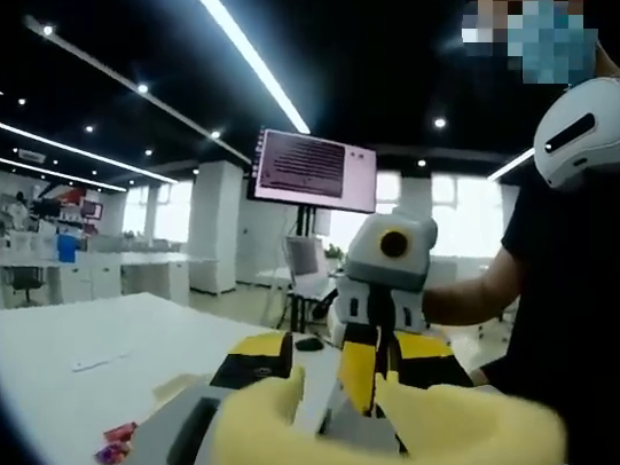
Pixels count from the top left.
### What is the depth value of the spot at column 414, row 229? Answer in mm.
191 mm

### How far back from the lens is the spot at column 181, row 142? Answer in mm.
3777 mm

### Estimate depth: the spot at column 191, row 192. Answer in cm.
495.7 cm

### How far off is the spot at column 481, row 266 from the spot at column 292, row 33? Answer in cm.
479.1 cm

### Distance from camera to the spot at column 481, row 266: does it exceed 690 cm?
No

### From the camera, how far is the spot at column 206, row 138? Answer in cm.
370.9 cm

